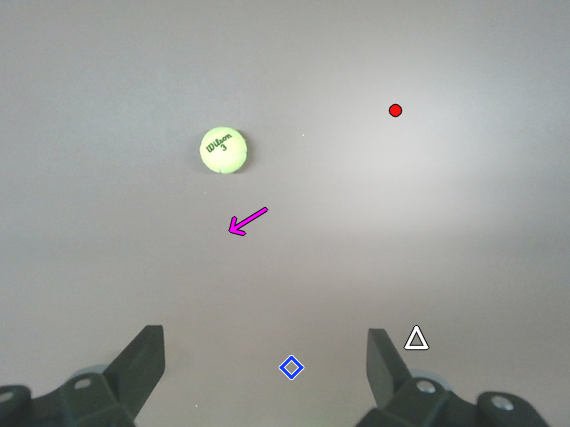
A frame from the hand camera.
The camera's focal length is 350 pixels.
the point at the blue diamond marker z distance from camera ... 625 mm.
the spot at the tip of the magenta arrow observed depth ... 577 mm.
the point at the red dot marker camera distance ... 536 mm.
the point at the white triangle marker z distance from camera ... 610 mm.
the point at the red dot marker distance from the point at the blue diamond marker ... 476 mm.
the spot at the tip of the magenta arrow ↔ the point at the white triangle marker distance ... 378 mm.
